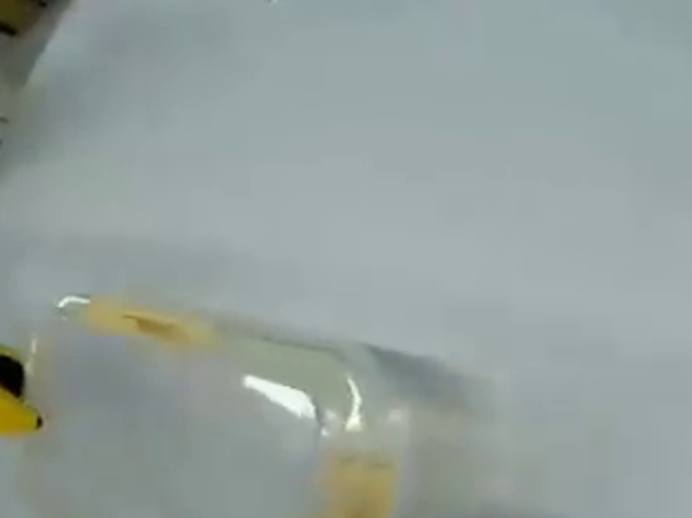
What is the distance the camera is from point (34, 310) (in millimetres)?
331

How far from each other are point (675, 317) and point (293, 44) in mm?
257

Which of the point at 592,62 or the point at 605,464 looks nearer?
the point at 605,464

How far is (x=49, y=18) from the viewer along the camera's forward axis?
3203 mm

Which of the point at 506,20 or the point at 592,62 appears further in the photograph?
the point at 506,20

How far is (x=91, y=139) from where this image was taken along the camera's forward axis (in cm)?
36.7

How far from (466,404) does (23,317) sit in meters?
0.37

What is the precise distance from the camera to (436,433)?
0.550 ft

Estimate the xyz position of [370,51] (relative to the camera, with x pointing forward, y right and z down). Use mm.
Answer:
(246, 17, -119)

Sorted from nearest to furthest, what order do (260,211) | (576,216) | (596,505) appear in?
(596,505) → (576,216) → (260,211)

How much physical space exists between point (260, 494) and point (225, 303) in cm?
9.8

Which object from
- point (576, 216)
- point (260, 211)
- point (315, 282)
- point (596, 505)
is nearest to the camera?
point (596, 505)

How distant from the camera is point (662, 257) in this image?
15.1 cm

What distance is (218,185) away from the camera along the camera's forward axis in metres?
0.26

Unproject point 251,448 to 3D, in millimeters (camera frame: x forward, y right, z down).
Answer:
(196, -42, 86)

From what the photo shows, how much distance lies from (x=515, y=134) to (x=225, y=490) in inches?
8.34

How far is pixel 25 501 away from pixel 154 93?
0.35 meters

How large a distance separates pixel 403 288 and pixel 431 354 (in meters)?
0.03

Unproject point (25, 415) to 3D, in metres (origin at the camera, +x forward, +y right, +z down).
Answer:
(0.153, -0.135, 0.062)

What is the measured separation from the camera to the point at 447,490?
0.16 metres

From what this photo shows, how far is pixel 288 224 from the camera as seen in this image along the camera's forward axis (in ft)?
0.76

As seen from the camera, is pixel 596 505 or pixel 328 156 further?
pixel 328 156

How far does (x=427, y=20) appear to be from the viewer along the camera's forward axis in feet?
0.77
